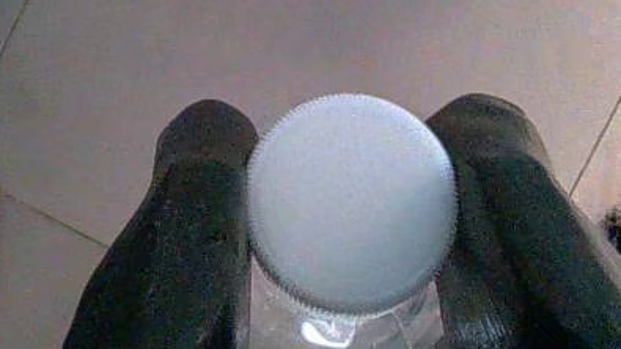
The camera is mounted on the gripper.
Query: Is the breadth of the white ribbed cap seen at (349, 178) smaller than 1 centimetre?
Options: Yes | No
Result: No
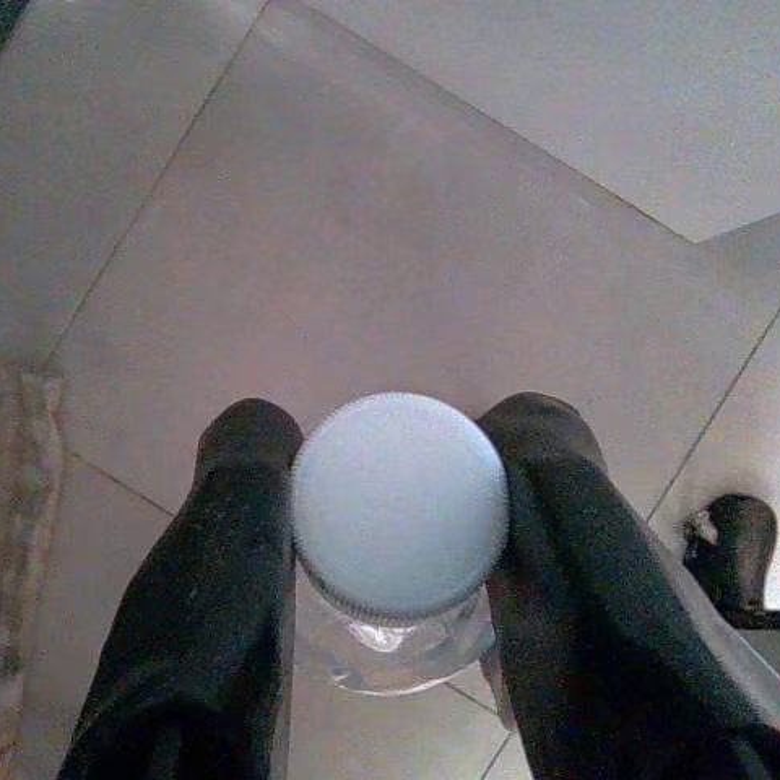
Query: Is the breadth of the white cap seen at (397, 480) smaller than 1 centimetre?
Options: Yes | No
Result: No
